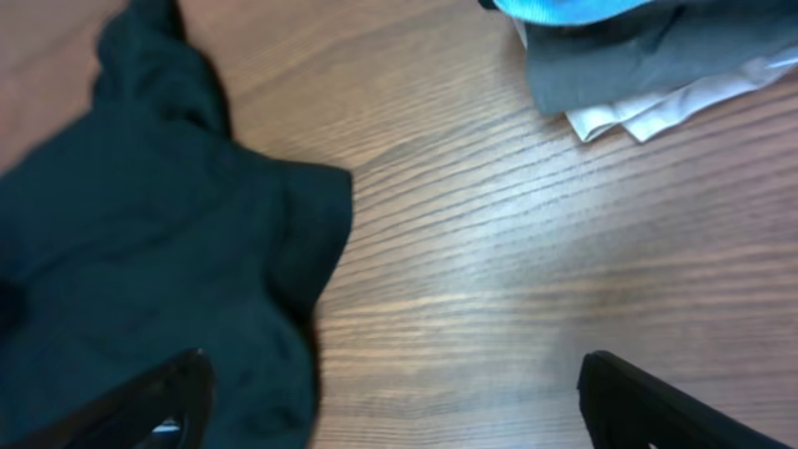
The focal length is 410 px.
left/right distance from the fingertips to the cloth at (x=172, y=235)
Left by 22.8 cm
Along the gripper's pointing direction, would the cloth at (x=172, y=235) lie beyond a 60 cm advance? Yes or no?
No
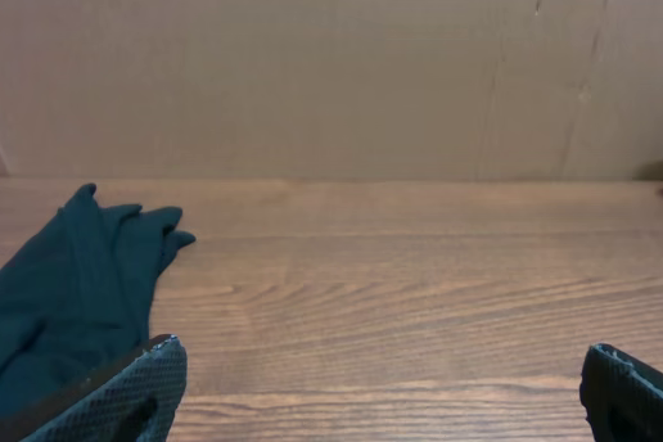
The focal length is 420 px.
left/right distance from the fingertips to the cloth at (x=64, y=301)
Left by 26.3 cm
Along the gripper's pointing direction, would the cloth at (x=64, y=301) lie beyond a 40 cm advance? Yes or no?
No
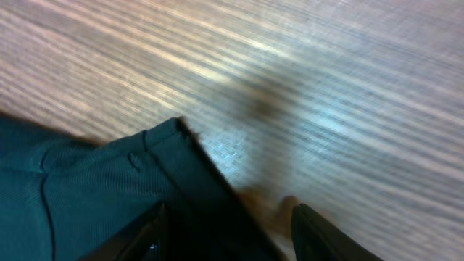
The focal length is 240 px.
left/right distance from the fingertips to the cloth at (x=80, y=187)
Left by 6.9 cm
